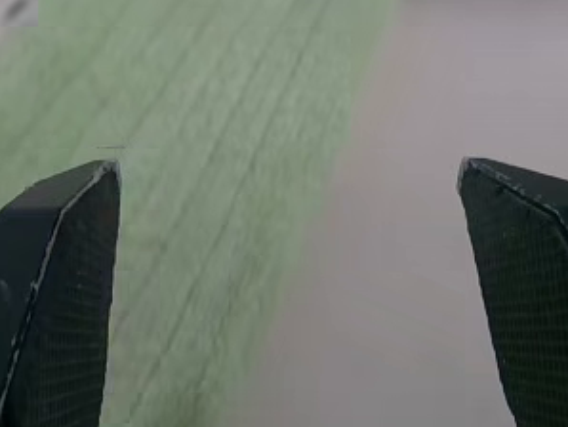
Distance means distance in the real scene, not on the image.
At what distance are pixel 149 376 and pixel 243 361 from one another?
0.060 ft

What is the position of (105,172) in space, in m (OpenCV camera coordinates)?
(-0.023, -0.005, 0.097)

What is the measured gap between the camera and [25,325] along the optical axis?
0.065 meters

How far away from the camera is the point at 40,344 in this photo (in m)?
0.068

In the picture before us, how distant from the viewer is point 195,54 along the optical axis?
0.220 metres

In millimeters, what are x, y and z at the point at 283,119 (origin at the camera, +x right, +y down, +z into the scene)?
(0, -26, 205)

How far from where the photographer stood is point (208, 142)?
0.194m

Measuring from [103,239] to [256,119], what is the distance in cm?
11.3

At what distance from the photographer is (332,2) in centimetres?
25.1

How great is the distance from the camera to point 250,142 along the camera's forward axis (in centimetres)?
19.7

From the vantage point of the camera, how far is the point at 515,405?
92 mm

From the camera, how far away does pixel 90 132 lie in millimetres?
189

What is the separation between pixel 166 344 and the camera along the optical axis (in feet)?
0.502

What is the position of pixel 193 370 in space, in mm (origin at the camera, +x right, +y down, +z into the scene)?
(-18, 30, 149)

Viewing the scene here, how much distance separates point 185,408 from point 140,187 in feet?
0.190
